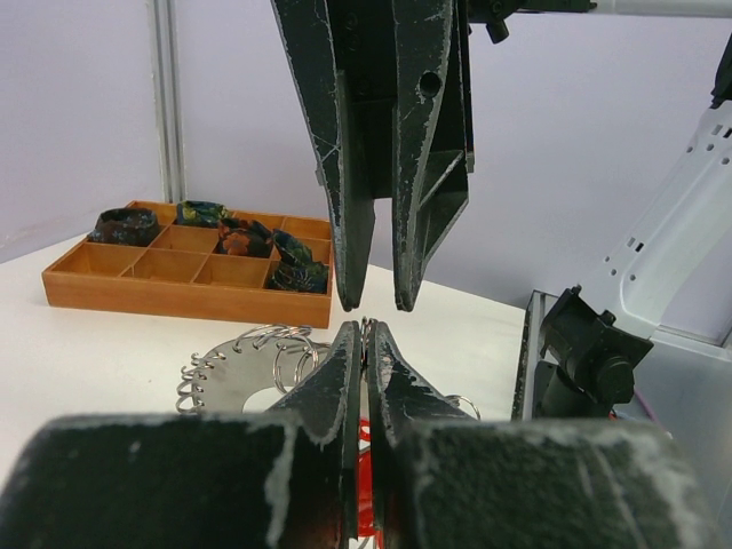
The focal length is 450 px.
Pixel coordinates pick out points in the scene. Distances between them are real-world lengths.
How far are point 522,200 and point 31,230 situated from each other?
0.758 m

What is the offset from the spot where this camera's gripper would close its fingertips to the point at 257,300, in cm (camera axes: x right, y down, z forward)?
(-14.1, 1.4, 40.7)

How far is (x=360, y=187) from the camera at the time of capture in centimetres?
18.6

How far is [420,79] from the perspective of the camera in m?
0.159

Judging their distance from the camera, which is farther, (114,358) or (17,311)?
(17,311)

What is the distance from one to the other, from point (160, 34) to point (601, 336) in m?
0.843

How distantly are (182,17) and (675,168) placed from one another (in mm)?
798

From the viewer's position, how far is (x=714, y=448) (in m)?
0.478

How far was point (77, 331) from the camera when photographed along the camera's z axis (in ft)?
1.685

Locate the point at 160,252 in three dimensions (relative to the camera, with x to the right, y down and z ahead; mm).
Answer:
(-291, -30, 610)

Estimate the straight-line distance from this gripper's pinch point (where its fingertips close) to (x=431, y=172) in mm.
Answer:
77

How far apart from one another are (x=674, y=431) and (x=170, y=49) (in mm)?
959

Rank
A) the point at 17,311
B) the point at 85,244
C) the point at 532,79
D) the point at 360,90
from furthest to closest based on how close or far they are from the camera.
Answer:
the point at 532,79, the point at 85,244, the point at 17,311, the point at 360,90

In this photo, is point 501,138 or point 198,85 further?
point 198,85

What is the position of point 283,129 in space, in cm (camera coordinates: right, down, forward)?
(-16.0, -25.6, 79.2)

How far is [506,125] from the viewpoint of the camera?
672 millimetres

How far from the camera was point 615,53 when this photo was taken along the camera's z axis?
23.33 inches

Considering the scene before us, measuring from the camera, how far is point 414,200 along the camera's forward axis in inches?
6.36

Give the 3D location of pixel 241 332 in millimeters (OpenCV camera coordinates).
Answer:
(-163, 73, 555)

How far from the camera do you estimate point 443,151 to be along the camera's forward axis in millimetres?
194

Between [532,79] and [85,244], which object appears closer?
[85,244]

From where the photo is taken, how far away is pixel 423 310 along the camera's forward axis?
65.9 cm

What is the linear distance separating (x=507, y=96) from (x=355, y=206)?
1.877 ft

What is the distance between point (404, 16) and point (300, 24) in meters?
0.039

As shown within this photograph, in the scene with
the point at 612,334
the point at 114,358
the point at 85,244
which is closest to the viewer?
the point at 612,334

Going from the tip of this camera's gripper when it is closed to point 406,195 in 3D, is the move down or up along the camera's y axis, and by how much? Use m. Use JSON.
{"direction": "up", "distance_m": 0.047}

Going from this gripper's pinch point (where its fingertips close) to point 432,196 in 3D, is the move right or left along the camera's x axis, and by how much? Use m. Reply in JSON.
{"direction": "right", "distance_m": 0.029}
